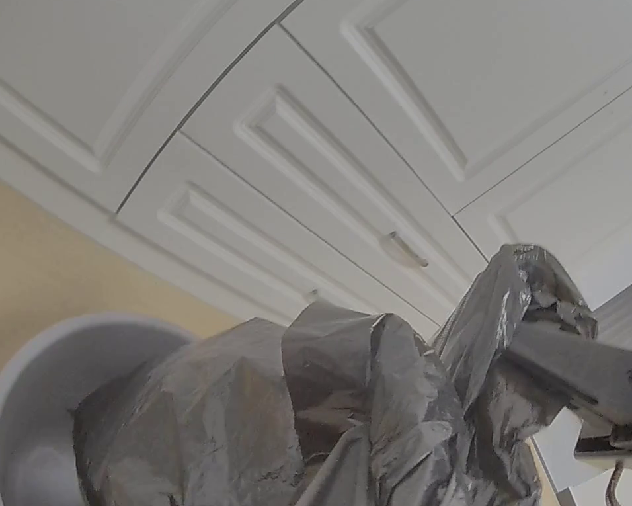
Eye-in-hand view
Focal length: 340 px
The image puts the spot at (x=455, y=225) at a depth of 22 inches.
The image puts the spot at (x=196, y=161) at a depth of 18 inches.
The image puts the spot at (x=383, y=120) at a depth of 17 inches.
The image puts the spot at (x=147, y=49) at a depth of 14 inches.
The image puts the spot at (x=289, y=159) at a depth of 18 inches.
